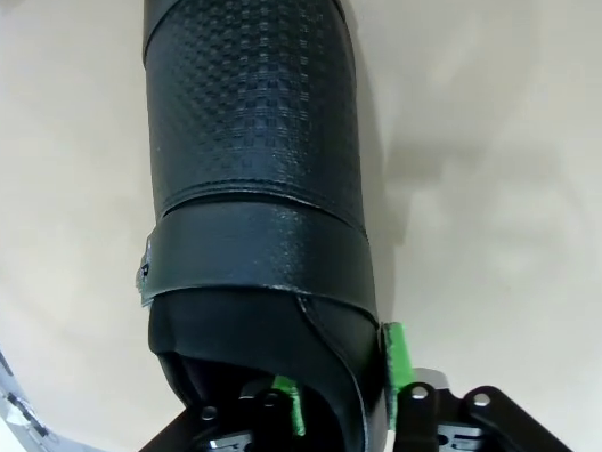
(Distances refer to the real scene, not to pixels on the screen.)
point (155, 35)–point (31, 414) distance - 2.802 meters
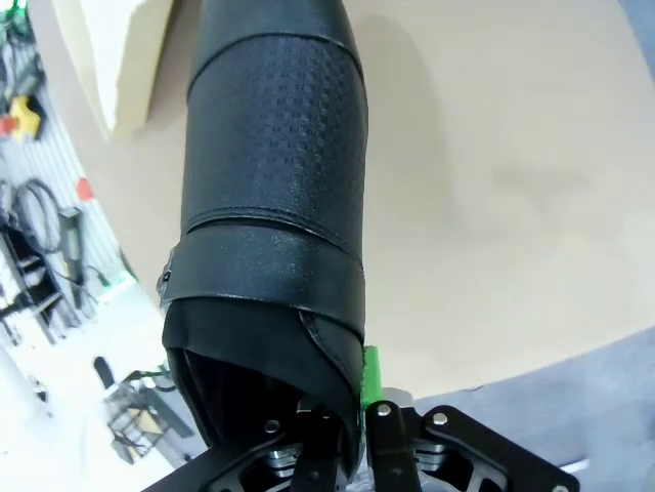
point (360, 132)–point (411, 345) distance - 0.254 meters
